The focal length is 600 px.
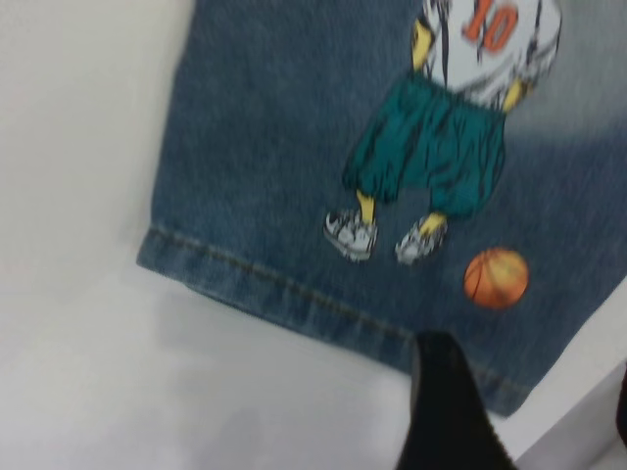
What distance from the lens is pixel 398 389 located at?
28.5cm

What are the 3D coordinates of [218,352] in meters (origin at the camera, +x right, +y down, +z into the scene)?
(-0.045, 0.050, 0.269)

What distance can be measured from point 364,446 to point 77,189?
0.174m

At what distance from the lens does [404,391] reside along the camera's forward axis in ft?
0.938

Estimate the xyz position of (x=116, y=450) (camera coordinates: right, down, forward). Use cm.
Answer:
(-9.1, 9.4, 27.1)

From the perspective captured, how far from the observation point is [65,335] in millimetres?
258

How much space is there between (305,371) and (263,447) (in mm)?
41

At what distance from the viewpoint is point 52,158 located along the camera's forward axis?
0.798ft

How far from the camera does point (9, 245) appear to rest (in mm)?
248

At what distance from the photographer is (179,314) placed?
26.3cm

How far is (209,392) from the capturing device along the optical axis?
0.893ft

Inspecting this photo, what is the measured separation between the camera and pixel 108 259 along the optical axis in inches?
9.98

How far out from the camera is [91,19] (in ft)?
0.769

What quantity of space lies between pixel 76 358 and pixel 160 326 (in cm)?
3.7

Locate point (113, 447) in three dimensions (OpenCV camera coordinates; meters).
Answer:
(-0.092, 0.092, 0.271)

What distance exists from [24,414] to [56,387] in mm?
18

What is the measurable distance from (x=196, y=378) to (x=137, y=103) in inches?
4.79
